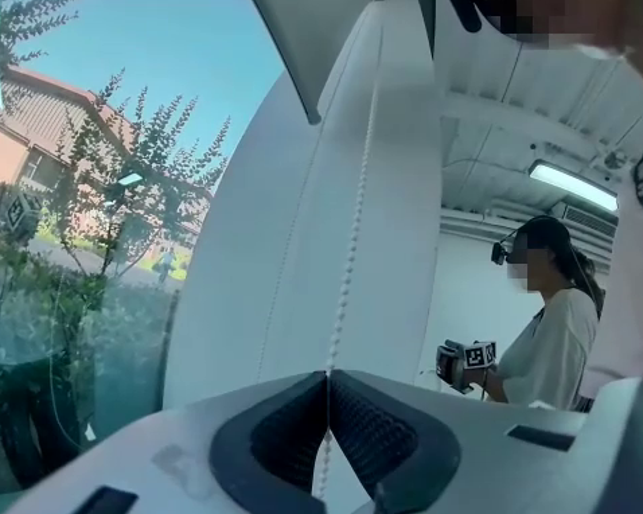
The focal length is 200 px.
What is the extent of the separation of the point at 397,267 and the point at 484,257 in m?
2.81

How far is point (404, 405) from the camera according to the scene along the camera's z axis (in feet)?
0.20

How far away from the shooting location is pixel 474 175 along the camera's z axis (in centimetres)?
178.9

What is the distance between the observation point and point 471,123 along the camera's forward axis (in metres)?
1.28

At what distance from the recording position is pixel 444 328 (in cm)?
210.6

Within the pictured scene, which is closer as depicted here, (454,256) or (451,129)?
(451,129)

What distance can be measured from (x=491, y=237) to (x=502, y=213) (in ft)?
1.15

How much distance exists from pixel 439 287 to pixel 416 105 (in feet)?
8.02

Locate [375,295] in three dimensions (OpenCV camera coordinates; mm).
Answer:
(62, 43, 222)

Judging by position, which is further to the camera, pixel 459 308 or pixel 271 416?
pixel 459 308

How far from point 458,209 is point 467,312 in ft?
4.46

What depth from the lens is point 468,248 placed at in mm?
2286

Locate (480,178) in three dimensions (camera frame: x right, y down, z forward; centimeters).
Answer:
(168.3, -86.4, 177.7)

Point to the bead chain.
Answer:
[353, 240]

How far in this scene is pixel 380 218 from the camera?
0.801 ft

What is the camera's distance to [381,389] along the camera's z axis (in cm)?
7.3

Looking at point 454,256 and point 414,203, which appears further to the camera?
point 454,256

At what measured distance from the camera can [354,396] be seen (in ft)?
0.24
